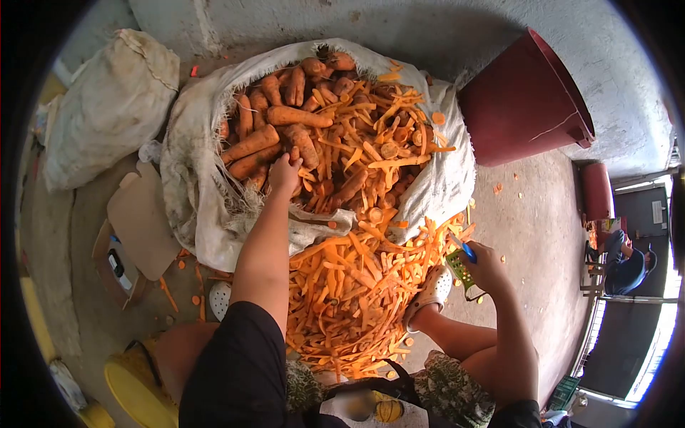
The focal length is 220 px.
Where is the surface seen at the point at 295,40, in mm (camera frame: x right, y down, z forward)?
(-218, -698, 618)

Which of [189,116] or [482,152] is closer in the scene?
[189,116]

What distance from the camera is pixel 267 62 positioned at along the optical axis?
484mm

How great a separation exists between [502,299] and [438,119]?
0.46 meters

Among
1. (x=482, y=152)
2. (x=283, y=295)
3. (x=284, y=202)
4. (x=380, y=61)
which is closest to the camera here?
(x=283, y=295)

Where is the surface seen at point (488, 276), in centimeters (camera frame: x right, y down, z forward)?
(22.5, 9.1, 30.2)

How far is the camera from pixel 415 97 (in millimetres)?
515

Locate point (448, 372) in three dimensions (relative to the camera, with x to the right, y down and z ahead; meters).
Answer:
(0.188, 0.297, 0.322)

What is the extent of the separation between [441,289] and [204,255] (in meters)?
0.71

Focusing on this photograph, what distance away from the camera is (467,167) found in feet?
1.90

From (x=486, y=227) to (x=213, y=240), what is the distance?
964 millimetres

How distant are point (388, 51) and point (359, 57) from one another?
0.29 meters

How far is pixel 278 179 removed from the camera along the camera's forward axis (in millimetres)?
443

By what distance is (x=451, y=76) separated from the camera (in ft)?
2.52

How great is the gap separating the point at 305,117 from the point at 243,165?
7.70 inches

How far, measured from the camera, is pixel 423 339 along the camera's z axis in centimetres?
69.6

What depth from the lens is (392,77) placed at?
0.52 m

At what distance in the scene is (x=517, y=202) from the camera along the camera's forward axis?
869 millimetres

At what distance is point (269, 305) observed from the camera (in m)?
0.24

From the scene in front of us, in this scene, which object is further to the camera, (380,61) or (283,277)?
(380,61)

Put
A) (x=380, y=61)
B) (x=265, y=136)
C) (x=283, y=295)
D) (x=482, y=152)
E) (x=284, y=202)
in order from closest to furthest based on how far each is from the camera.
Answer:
(x=283, y=295) → (x=284, y=202) → (x=265, y=136) → (x=380, y=61) → (x=482, y=152)

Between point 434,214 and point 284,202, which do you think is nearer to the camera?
point 284,202

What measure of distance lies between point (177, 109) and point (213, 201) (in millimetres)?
326
